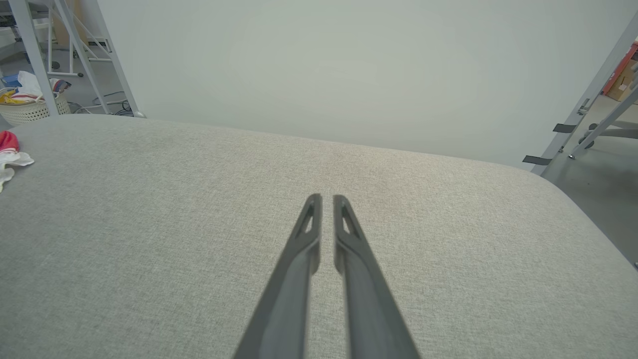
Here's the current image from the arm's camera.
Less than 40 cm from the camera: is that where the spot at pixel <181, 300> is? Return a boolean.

true

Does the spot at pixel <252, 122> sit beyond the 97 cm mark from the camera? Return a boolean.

false

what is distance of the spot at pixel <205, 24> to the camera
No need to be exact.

57 cm

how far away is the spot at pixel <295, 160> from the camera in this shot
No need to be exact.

38 cm

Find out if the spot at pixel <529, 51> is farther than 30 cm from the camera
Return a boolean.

true

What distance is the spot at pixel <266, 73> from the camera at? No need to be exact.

62 cm

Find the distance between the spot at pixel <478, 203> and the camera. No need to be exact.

34 cm

